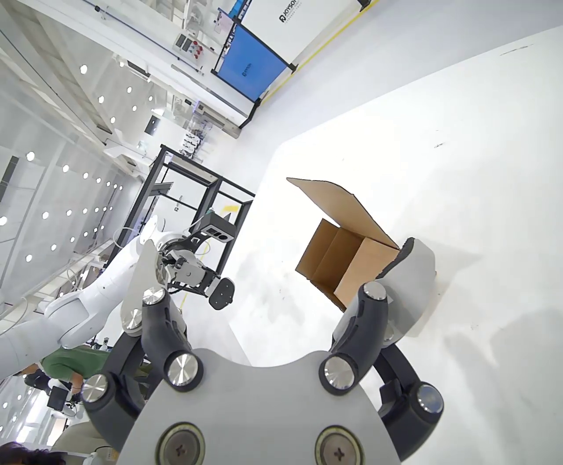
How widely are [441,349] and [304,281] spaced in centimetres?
23.6

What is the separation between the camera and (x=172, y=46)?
321.2 centimetres

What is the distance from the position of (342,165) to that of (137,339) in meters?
0.444

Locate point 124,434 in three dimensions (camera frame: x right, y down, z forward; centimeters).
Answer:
(-4.1, 5.9, 5.5)

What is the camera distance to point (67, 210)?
4.616 metres

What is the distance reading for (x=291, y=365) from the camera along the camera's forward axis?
0.062 metres

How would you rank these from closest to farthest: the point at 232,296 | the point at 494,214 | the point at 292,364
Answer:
1. the point at 292,364
2. the point at 494,214
3. the point at 232,296

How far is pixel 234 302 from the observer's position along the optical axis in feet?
2.021

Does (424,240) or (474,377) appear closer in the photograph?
(474,377)

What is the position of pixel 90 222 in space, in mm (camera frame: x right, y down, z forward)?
(-4268, -90, 4944)

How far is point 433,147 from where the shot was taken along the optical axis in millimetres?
280

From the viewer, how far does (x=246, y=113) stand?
4.261 m

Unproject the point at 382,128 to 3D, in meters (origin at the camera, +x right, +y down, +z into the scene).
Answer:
(0.209, -0.182, 0.380)

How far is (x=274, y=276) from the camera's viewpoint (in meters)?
0.496

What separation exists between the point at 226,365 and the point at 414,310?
69 millimetres

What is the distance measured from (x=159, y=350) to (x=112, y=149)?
6221 mm

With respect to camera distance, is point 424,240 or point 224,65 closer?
point 424,240

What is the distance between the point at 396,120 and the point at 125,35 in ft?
13.772

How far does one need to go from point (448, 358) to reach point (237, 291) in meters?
0.518

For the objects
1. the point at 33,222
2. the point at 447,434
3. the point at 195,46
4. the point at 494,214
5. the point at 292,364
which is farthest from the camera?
the point at 33,222

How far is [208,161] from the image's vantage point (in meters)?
4.771

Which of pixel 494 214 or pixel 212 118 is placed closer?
pixel 494 214

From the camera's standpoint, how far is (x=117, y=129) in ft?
15.125
